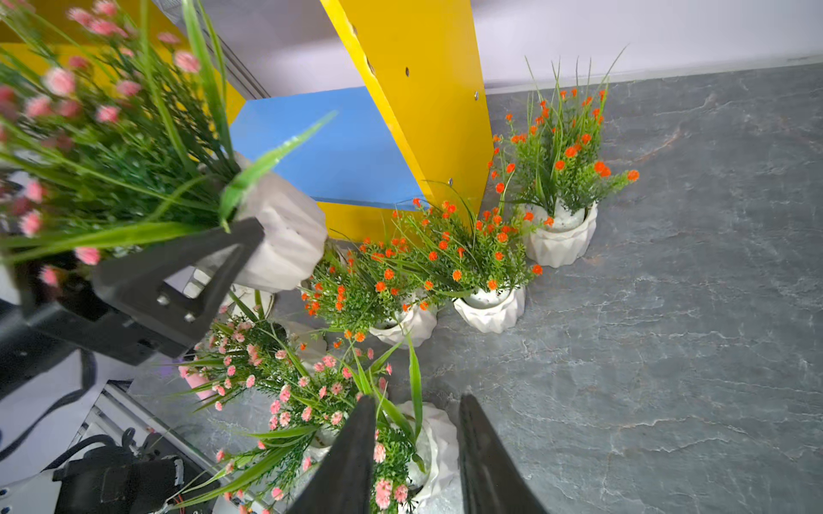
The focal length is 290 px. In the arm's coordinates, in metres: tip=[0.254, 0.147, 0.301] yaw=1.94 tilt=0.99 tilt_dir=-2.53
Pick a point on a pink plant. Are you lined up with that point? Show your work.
Pink plant: pixel (285, 230)
Spot straight below the gripper: (501, 415)
Gap right in the picture ≈ -0.121 m
Gap up in the picture ≈ 0.115 m
Picture right, in the arm's axes = (cos(yaw), sin(yaw)) = (cos(1.94), sin(1.94)) = (-0.361, 0.933)
Picture up, in the arm's axes = (-sin(yaw), cos(yaw)) = (-0.933, -0.361)
Move = gap right × picture right + gap up × picture up = -0.121 × (-0.361, 0.933) + 0.115 × (-0.933, -0.361) = (-0.064, -0.154) m
Goal = tip + move = (0.254, 0.147) + (-0.064, -0.154) = (0.190, -0.007) m
Distance to move = √((-0.064)² + (-0.154)²) = 0.167 m
Lined up (within 0.02 m)? 0.167 ≥ 0.02, so no
